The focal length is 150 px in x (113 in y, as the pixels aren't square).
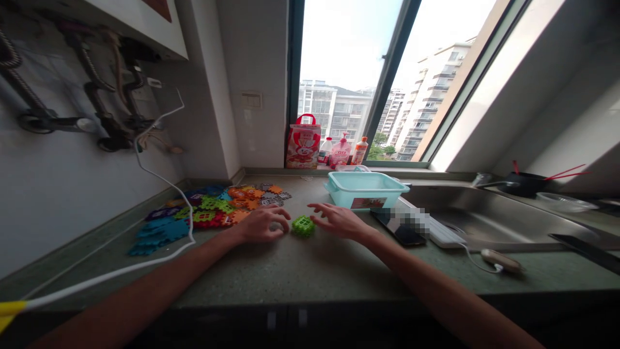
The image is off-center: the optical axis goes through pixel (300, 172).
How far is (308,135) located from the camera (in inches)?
27.00

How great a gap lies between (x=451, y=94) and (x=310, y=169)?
3.075 feet

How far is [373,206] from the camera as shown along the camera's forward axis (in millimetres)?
515

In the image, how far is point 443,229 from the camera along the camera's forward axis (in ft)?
1.358

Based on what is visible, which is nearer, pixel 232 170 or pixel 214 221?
pixel 214 221

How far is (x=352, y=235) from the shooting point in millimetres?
325

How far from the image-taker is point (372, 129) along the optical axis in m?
0.795

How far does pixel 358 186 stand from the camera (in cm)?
57.1

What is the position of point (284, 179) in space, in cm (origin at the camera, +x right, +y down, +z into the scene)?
(-7.7, 4.7, 73.4)

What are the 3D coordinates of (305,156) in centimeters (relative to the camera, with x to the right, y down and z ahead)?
(2.5, -10.3, 74.3)

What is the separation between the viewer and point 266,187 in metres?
0.620

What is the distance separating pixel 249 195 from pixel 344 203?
342 millimetres

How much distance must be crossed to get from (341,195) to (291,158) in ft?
1.241

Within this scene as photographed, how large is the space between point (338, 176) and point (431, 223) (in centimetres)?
32.4

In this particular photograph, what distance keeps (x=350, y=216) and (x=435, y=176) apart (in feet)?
3.035

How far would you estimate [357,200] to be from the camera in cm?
49.1

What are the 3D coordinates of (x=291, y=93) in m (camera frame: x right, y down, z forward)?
(-0.043, -0.486, 0.695)

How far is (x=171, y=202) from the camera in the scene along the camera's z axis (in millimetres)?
507

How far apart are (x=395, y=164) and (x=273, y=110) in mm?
999
